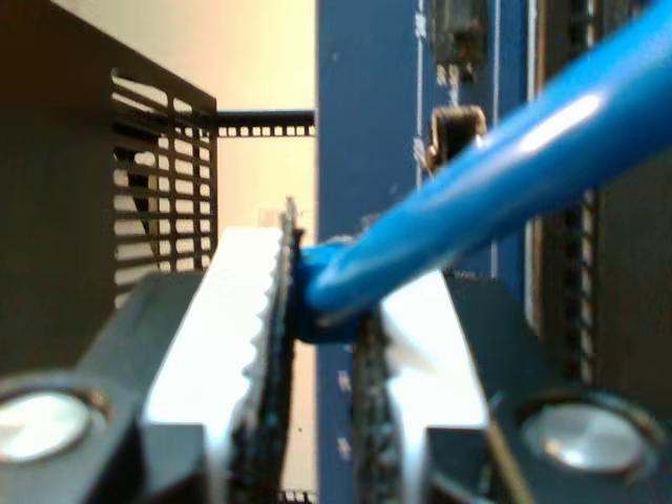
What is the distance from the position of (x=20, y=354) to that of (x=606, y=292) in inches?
9.86

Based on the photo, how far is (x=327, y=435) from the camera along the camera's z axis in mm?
135

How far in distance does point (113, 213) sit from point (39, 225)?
6.3cm

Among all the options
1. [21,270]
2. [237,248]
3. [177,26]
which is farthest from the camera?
[177,26]

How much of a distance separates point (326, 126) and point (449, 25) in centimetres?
3.1

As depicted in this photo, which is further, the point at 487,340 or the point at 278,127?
the point at 278,127

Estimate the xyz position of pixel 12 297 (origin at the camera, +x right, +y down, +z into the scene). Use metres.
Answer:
(-0.140, 0.020, 0.272)

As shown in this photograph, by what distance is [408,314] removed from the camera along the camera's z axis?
0.272ft

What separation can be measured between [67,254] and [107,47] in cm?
11.2

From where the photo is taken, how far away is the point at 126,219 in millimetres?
365

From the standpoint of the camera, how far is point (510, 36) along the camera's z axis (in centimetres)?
12.8

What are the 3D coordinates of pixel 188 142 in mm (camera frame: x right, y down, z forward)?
(-113, -78, 467)

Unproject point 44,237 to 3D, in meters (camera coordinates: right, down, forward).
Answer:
(-0.135, -0.005, 0.292)

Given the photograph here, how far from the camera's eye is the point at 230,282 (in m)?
0.089

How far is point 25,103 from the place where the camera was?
0.901ft

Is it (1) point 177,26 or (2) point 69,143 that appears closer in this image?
(2) point 69,143

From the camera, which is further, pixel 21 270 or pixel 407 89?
pixel 21 270

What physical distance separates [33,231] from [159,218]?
120mm

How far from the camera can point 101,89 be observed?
1.088 feet

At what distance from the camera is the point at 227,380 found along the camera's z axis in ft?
0.228

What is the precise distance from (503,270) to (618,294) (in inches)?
0.87

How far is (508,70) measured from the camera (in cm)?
12.8

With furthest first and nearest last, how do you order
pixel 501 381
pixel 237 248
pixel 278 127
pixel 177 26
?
pixel 177 26 → pixel 278 127 → pixel 237 248 → pixel 501 381
